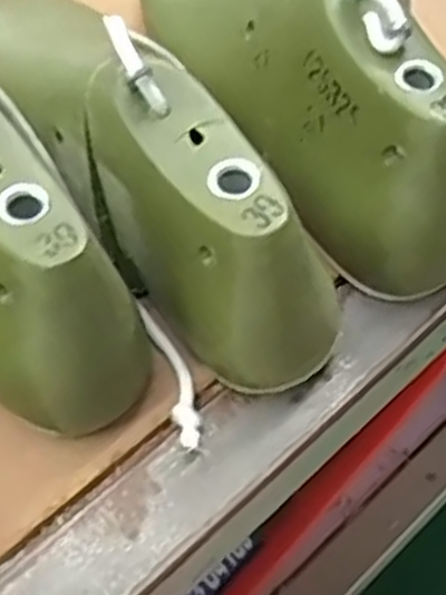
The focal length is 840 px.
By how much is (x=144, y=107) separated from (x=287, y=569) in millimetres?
482

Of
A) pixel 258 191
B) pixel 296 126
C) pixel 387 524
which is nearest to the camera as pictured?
pixel 258 191

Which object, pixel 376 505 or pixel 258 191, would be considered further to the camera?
pixel 376 505

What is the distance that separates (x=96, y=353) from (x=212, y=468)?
62mm

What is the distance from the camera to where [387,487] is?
708 mm

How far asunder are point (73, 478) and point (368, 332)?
12.8cm

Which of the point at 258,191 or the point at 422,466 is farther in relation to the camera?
the point at 422,466

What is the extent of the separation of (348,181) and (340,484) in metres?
0.43

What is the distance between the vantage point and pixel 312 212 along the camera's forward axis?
0.35m

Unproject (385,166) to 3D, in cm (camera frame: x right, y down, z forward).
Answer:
(6.0, -4.8, 30.7)

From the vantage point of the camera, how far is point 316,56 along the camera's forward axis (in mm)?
319

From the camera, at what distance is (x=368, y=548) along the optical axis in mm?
685

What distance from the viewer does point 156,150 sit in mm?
279

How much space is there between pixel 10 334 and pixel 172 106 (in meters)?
0.09

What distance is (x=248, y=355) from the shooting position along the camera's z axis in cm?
29.5

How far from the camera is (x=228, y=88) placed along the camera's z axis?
0.37m

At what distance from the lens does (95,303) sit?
27.0 cm

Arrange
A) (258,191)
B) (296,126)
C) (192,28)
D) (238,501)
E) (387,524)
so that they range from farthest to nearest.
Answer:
(387,524) > (192,28) > (296,126) > (238,501) > (258,191)

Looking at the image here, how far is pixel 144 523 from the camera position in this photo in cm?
29.3

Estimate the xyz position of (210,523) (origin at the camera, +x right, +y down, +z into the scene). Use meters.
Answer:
(-0.004, 0.079, 0.291)

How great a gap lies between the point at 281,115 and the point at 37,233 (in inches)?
5.07

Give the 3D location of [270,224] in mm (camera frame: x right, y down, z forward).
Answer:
(15, -22, 259)

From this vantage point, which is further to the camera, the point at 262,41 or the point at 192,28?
the point at 192,28
